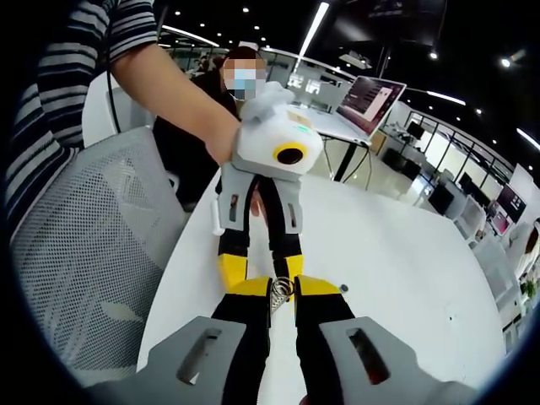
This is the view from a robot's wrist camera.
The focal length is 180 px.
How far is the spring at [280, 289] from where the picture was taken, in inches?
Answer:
Roughly 5 inches
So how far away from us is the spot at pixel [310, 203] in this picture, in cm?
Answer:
Roughly 42 centimeters
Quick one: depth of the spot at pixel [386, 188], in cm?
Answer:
Roughly 298 centimeters
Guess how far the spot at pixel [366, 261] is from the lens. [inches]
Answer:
Roughly 12 inches
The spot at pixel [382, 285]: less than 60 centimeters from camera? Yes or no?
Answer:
Yes
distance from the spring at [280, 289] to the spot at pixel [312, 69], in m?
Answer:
Roughly 5.61 meters
